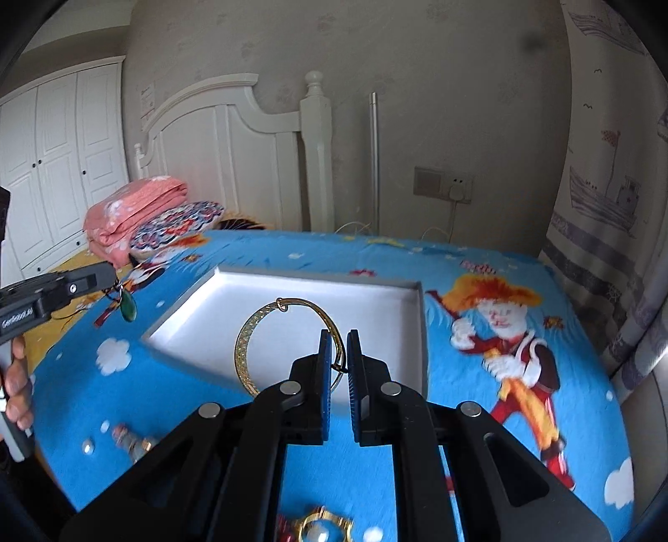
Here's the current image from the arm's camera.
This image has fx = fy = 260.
Query: Say whether the blue bedspread seen at (480, 267) sits closer to the lens than the surface at (519, 324) does. True or false?
Result: false
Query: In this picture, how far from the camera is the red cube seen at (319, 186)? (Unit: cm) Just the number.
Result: red cube not visible
Query: Is there a grey tray in this image? True or false?
Result: true
